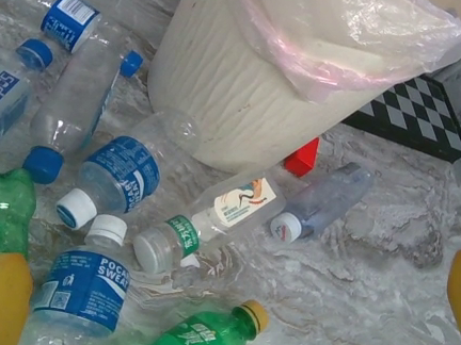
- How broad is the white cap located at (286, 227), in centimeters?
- Around 3.1cm across.
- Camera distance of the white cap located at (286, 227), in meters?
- The depth is 0.466m.
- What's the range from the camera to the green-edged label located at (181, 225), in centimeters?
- 39.3cm.
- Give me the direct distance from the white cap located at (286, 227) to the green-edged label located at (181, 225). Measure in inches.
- Around 5.2in.
